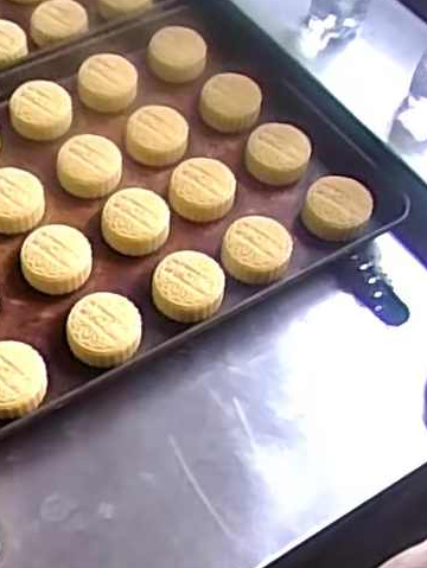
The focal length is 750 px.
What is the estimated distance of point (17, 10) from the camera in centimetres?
97.5

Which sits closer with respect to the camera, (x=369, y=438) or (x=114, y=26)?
(x=369, y=438)

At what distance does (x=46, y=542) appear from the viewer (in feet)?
1.950

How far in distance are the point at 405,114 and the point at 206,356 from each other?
373mm

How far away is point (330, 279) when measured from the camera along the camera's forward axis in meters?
0.783

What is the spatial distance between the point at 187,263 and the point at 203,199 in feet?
0.296

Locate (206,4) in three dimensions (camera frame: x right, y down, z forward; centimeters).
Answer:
(-1.1, -33.1, 94.9)

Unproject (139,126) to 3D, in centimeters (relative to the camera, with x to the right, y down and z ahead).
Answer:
(-8.3, -16.9, 83.9)

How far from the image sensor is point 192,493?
638 millimetres

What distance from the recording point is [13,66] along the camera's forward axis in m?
0.878

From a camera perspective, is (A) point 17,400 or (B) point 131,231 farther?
(B) point 131,231

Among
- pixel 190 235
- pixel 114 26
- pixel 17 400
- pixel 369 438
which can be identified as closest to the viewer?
pixel 17 400

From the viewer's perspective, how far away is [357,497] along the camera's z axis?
0.658m

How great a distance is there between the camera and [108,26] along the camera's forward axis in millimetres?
963

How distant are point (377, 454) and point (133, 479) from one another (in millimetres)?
224

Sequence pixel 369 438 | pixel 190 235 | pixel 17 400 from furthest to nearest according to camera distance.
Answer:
1. pixel 190 235
2. pixel 369 438
3. pixel 17 400

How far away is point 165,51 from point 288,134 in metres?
0.194

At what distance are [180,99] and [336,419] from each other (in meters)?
0.444

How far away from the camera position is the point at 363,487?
660 millimetres

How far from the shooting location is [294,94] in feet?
2.875

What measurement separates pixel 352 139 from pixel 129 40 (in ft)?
1.061

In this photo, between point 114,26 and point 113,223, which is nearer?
point 113,223

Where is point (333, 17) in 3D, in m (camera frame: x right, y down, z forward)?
(0.138, -0.311, 0.950)
